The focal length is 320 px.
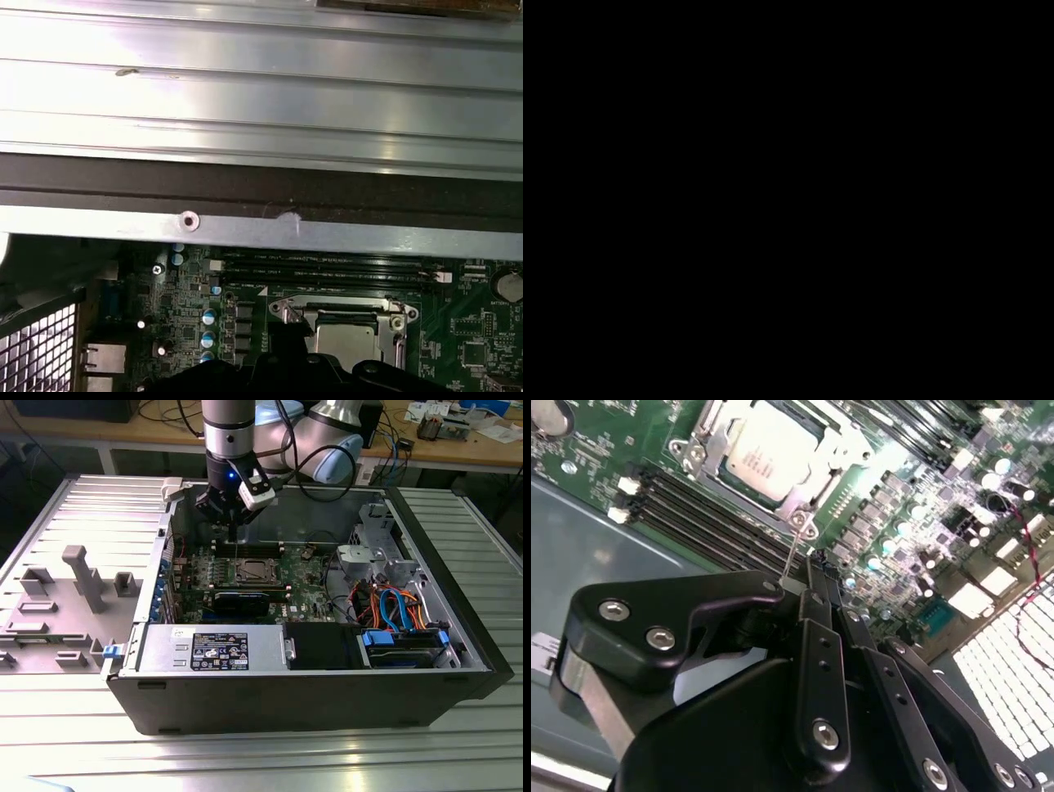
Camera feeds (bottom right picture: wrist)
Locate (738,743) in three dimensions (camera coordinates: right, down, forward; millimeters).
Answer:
(-10, 29, 62)

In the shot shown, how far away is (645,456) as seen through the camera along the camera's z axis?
0.19m

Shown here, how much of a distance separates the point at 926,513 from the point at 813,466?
0.252 ft

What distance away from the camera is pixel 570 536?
183 millimetres

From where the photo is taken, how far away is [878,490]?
0.19 metres

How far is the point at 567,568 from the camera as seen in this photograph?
18.2cm

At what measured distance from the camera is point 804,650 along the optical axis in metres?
0.09

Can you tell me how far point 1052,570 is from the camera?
0.18 metres

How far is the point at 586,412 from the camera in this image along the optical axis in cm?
18.0

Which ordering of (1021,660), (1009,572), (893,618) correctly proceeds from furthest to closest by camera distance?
(893,618)
(1009,572)
(1021,660)

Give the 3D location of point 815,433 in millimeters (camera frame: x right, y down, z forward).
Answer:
(13, -88, 176)

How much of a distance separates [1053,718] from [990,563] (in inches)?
3.52

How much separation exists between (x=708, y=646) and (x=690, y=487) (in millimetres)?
131

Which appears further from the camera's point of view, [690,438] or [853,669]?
[690,438]

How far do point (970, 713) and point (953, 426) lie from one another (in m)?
0.15

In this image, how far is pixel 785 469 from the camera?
0.18 metres

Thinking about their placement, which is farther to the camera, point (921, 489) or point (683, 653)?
point (921, 489)

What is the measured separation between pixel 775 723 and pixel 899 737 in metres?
0.03

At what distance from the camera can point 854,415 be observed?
0.17 metres

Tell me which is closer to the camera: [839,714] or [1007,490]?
[839,714]

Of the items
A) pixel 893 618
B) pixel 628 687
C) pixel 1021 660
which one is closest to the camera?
pixel 628 687

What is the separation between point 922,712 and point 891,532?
0.13 m

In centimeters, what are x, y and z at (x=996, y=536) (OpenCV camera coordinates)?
(13.0, -3.7, 20.3)
